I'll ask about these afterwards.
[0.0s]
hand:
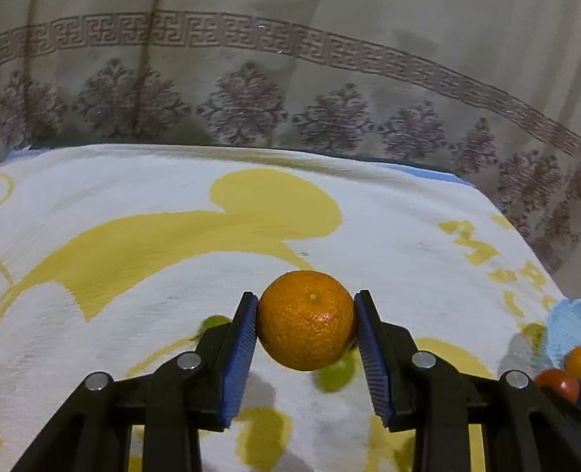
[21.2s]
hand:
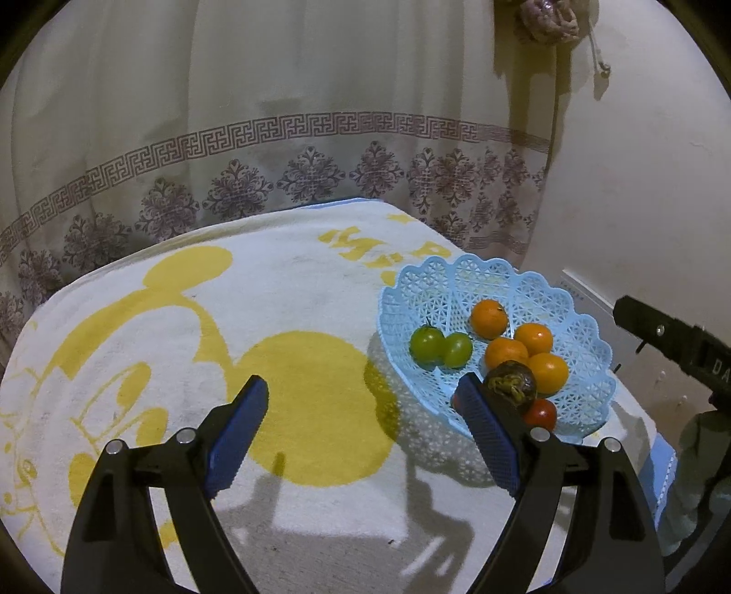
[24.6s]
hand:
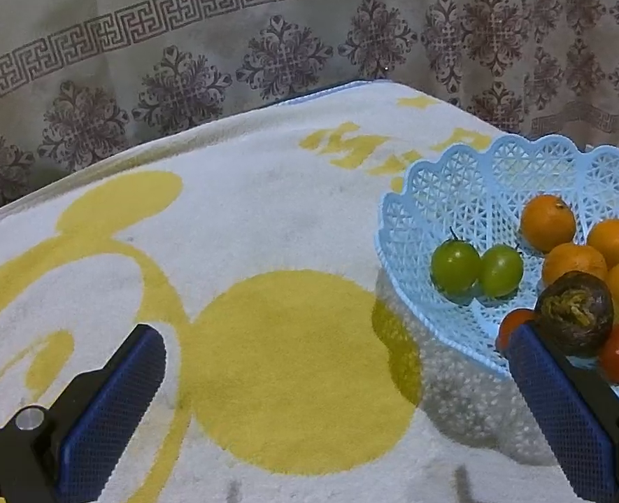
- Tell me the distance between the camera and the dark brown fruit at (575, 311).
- Somewhere near 16.2 centimeters.
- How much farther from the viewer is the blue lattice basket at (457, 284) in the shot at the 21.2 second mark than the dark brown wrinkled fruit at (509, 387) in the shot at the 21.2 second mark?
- 12.2 centimeters more distance.
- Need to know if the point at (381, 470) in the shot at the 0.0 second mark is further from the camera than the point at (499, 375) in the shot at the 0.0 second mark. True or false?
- False
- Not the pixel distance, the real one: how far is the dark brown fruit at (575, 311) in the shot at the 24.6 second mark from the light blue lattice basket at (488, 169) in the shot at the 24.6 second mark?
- That's roughly 14.9 centimeters.
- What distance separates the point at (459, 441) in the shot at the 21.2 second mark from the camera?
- Somewhere near 18.4 centimeters.
